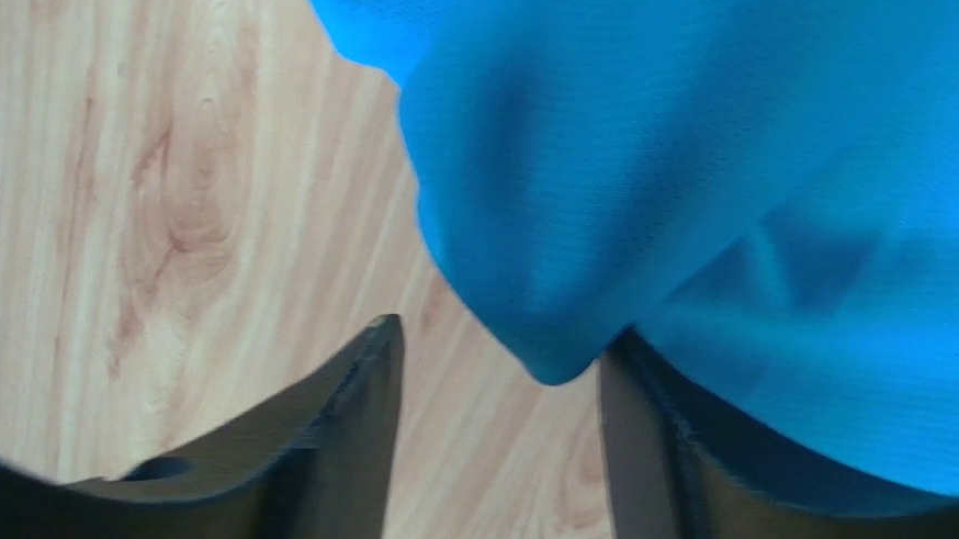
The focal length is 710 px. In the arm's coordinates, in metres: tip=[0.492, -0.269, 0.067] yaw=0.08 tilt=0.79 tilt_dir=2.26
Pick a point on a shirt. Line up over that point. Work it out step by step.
Shirt: pixel (816, 145)
Where the gripper would land: (597, 281)
Gap right in the image ~ 0.054 m
Gap up in the image ~ 0.042 m
Image right, in the arm's axes = (cos(yaw), sin(yaw)) = (cos(0.08), sin(0.08)) = (0.997, 0.080)
Image up, in the arm's axes = (-sin(yaw), cos(yaw)) = (-0.080, 0.997)
Move = gap right * image right + gap up * image up = 0.054 * (0.997, 0.080) + 0.042 * (-0.080, 0.997) = (0.050, 0.046) m
Target = tip + move = (0.492, -0.269) + (0.050, 0.046) = (0.542, -0.223) m
Length of the move = sqrt(0.050**2 + 0.046**2) = 0.068 m
Lined up before the move (within 0.02 m)? 0.068 >= 0.02, so no
